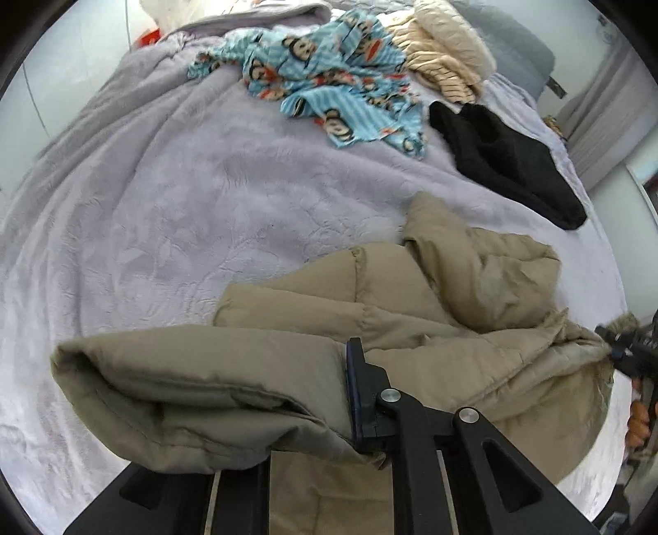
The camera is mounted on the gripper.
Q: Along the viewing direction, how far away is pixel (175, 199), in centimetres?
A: 23.9 cm
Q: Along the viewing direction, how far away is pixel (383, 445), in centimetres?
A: 6.4 cm
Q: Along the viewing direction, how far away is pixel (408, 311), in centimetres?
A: 20.5 cm
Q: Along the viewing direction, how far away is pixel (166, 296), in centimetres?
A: 20.1 cm
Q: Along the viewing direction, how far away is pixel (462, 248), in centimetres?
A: 22.1 cm
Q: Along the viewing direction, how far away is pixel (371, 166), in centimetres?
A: 29.2 cm
